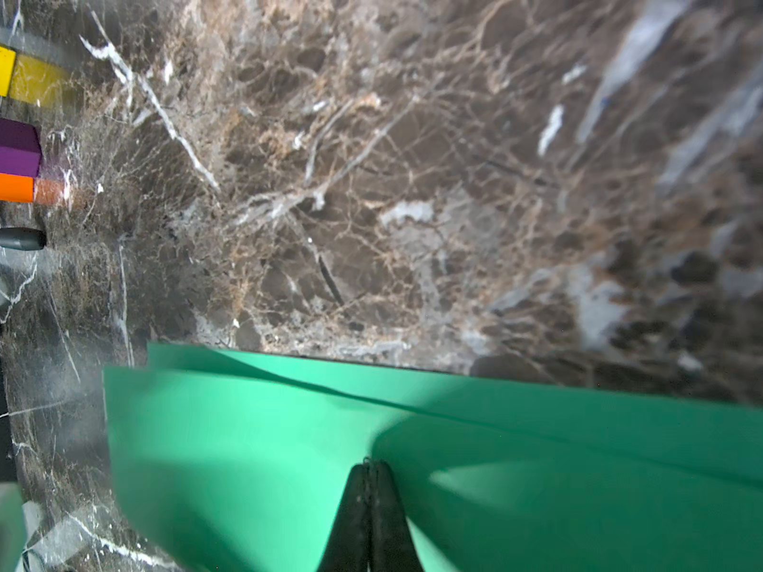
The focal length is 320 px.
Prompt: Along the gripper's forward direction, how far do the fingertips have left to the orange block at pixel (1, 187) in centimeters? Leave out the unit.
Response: 20.4

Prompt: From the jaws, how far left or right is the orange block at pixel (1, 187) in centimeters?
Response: left by 29.9

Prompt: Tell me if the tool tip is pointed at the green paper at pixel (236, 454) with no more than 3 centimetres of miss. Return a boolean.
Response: false

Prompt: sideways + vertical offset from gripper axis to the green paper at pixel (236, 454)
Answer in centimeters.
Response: left by 5.6, down by 3.1

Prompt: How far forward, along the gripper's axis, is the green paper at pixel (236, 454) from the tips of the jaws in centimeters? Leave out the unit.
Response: 3.1

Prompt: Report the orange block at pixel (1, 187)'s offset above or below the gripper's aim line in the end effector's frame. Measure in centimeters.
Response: up by 4.4

